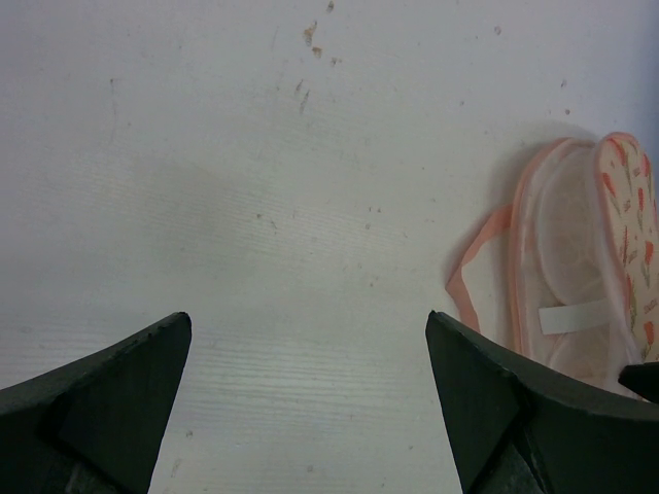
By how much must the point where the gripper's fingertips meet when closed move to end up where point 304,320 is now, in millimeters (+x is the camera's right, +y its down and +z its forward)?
(-15, 27, 145)

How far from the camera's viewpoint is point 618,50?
1.380 feet

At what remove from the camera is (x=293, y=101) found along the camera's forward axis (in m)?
0.293

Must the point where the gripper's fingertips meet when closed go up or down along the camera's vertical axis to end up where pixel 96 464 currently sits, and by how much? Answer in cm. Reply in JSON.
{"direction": "down", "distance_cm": 2.2}

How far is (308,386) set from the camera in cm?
29.5

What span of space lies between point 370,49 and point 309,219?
0.145m

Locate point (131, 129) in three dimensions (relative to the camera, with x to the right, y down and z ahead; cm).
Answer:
(-13.1, -7.7, 25.4)

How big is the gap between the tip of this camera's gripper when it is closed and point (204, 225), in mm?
151

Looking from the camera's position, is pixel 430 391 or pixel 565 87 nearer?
pixel 430 391

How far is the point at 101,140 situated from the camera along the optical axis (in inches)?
9.76

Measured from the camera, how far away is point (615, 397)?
0.239 ft

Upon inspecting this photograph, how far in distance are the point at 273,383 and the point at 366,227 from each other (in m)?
0.134

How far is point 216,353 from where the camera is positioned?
272 millimetres

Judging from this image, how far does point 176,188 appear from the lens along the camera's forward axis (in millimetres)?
263

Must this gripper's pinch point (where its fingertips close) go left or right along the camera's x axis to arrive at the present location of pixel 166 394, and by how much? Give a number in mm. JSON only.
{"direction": "left", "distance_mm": 44}

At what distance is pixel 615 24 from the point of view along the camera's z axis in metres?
0.419

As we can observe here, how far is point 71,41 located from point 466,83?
0.297 m

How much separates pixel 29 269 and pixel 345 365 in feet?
0.706

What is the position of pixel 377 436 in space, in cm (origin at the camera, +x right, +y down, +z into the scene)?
(3.3, 14.7, 31.5)

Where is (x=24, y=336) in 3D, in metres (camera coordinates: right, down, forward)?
(-0.183, 0.050, 0.232)

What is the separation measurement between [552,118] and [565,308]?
18.3 cm

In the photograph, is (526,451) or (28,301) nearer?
(526,451)

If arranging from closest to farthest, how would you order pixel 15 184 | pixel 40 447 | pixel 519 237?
pixel 40 447 → pixel 15 184 → pixel 519 237

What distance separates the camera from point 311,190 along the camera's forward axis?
0.297m

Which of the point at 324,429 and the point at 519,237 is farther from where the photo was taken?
the point at 519,237

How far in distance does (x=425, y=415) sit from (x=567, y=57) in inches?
14.53

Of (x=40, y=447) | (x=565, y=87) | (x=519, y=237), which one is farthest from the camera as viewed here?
(x=565, y=87)
